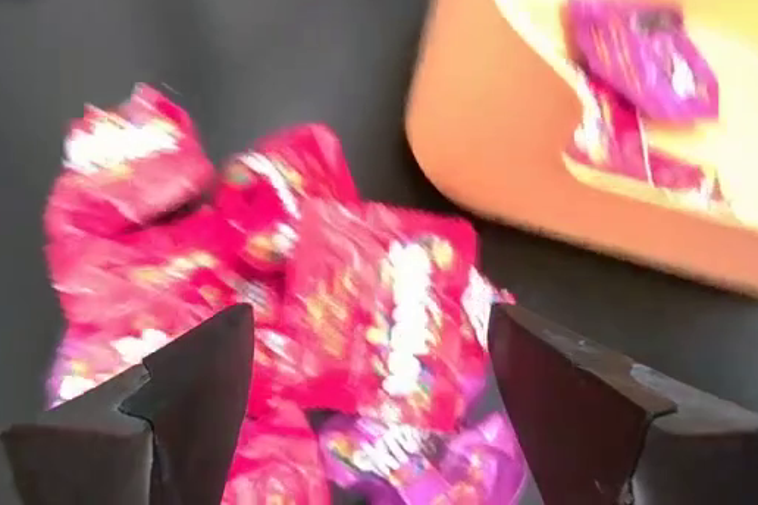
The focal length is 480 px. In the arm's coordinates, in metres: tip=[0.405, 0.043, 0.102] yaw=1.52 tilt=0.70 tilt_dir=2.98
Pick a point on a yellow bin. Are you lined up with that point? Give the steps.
Yellow bin: pixel (492, 103)
Spot straight below the gripper: (341, 354)
Offset right in the picture ~ 0.041 m
Offset up in the picture ~ 0.068 m
Picture right, in the arm's axes = (cos(yaw), sin(yaw)) = (cos(1.52), sin(1.52)) = (0.051, 0.999)
Picture up, in the arm's axes = (-sin(yaw), cos(yaw)) = (-0.999, 0.051)
Move = offset right * picture right + offset up * picture up = 0.041 * (0.051, 0.999) + 0.068 * (-0.999, 0.051) = (-0.066, 0.044) m
New position = tip + move = (0.405, 0.043) + (-0.066, 0.044) = (0.339, 0.087) m
Length of the move = sqrt((-0.066)**2 + 0.044**2) = 0.079 m
Lined up (within 0.02 m)? 0.079 >= 0.02, so no
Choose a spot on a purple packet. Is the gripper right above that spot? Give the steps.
Purple packet: pixel (630, 40)
Spot straight below the gripper: (341, 354)
Offset right in the picture ~ 0.156 m
Offset up in the picture ~ 0.164 m
Picture right, in the arm's axes = (cos(yaw), sin(yaw)) = (cos(1.52), sin(1.52)) = (0.051, 0.999)
Picture up, in the arm's axes = (-sin(yaw), cos(yaw)) = (-0.999, 0.051)
Move = offset right * picture right + offset up * picture up = 0.156 * (0.051, 0.999) + 0.164 * (-0.999, 0.051) = (-0.156, 0.164) m
New position = tip + move = (0.405, 0.043) + (-0.156, 0.164) = (0.249, 0.207) m
Length of the move = sqrt((-0.156)**2 + 0.164**2) = 0.226 m
Lined up (within 0.02 m)? 0.226 >= 0.02, so no
